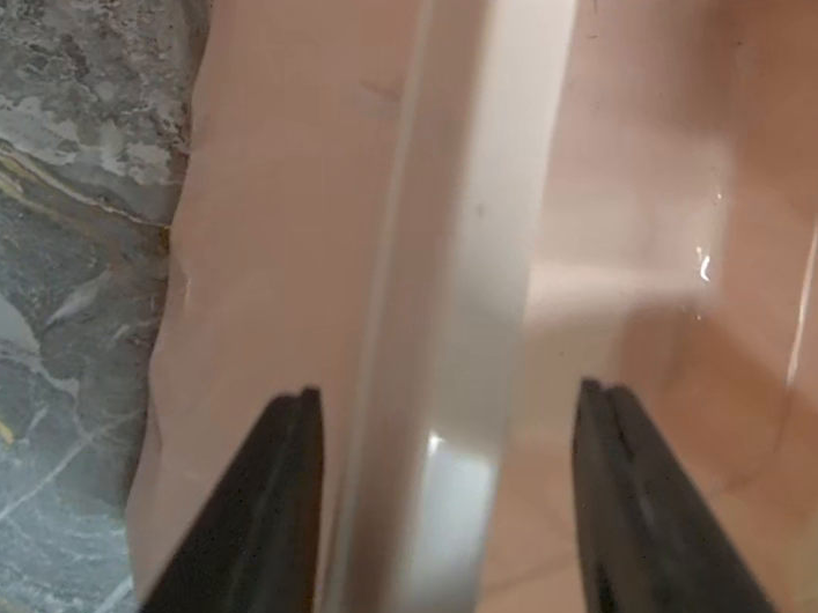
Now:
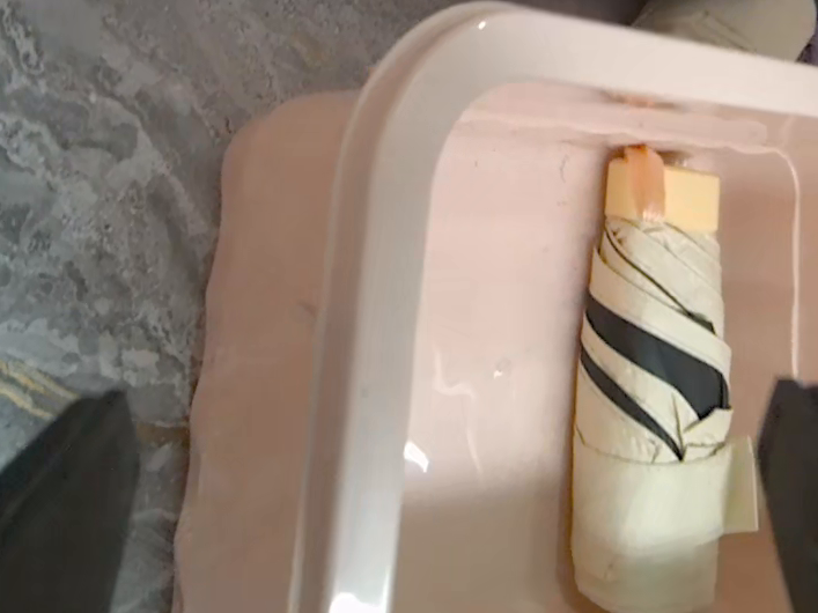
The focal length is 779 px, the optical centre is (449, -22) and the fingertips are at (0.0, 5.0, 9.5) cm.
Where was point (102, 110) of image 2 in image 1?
out of view
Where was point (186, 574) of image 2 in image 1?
[160, 400]
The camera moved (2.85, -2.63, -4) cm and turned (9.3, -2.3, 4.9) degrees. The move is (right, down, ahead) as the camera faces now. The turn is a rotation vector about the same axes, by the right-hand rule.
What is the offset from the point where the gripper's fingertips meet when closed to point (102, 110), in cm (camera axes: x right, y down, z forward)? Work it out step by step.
In image 1: out of view, so can't triangulate
Depth by eye ≈ 23.0 cm
Right of the camera ≈ -10.2 cm
Down from the camera ≈ 3.6 cm
From the fingertips = (right, down, depth) − fingertips = (-10.2, 3.6, 23.0) − (0.0, 5.0, 9.5) = (-10.2, -1.4, 13.5) cm
Is that point where the fingertips would close? no
